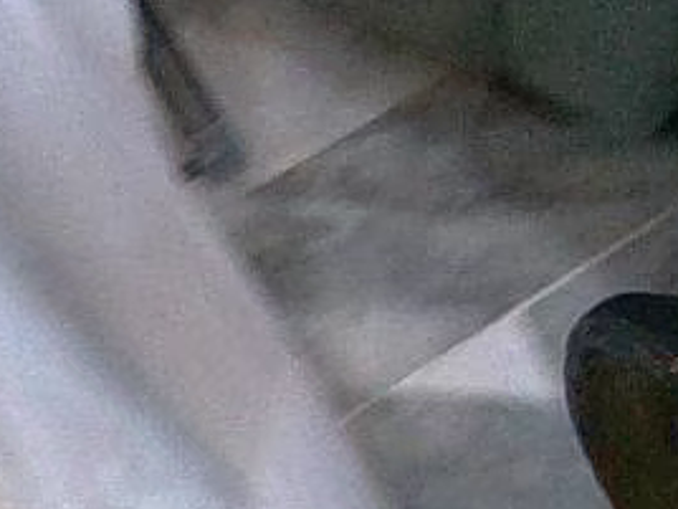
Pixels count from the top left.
Query: At what distance from the camera does the spot at pixel [540, 431] appear? (Unit: m) Number only.
Result: 0.881
Query: I'd like the distance from the camera to the spot at pixel [664, 138]. (Unit: m) Number only.
Result: 1.007
Query: How much further from the camera does the spot at pixel [605, 77] appear to be than the spot at pixel [580, 388]? (Unit: m) Number only.
Result: 0.829
Query: The spot at pixel [664, 138] from the spot at pixel [540, 469], distance? (Unit: m) Number only.
Result: 0.345
